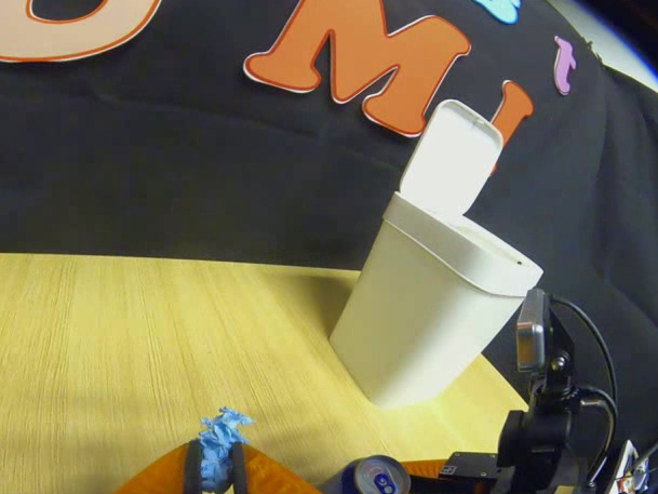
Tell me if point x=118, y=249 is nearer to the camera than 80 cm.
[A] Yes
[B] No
A
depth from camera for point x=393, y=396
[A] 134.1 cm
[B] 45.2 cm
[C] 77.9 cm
B
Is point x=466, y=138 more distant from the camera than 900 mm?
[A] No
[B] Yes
A
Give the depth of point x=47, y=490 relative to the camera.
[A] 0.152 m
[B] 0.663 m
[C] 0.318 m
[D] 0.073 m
A
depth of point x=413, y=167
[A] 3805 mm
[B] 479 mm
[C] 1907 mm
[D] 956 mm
B
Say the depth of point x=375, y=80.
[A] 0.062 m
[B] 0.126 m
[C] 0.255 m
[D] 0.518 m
D
